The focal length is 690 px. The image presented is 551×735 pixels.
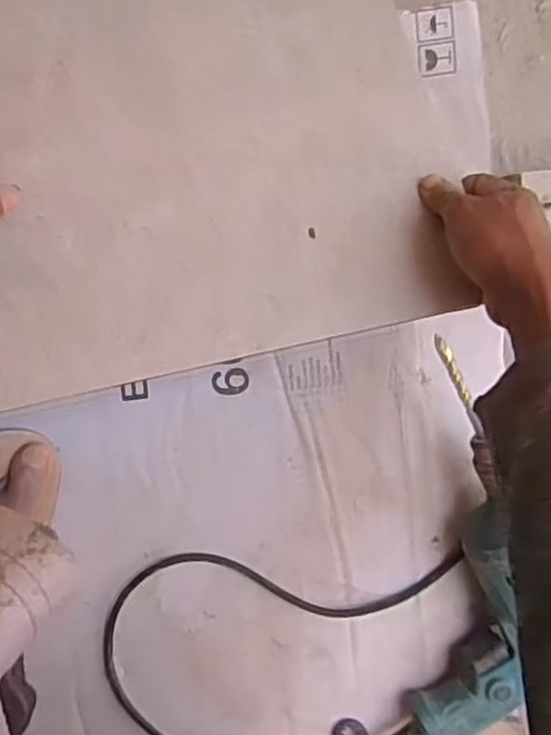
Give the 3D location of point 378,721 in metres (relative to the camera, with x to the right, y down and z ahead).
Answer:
(0.082, 0.297, 0.653)

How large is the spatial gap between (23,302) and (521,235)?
32.3cm

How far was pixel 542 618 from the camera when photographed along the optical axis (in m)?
0.378

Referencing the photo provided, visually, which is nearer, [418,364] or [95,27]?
[95,27]

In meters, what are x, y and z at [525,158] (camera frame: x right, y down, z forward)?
(0.220, -0.190, 0.639)

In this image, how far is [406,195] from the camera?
0.512m

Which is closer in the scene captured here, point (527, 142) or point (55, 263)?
point (55, 263)

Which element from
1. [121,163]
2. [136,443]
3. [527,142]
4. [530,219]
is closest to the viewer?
[530,219]

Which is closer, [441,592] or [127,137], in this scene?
[127,137]

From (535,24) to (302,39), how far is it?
0.246m

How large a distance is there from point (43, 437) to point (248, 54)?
346 millimetres

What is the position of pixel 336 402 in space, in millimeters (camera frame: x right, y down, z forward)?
(49, 27, 613)

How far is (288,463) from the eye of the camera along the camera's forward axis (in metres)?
0.603

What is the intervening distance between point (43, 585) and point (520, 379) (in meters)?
0.320

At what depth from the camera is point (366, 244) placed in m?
0.500

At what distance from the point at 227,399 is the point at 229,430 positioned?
25mm

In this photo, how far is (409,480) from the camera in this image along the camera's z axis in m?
0.627

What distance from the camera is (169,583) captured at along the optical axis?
59.3 centimetres

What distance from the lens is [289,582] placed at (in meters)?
0.615

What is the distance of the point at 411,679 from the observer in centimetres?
65.3

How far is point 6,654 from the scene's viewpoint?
0.184 metres

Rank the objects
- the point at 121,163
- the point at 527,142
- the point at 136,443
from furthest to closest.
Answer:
1. the point at 527,142
2. the point at 136,443
3. the point at 121,163

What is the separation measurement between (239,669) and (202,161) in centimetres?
42.6
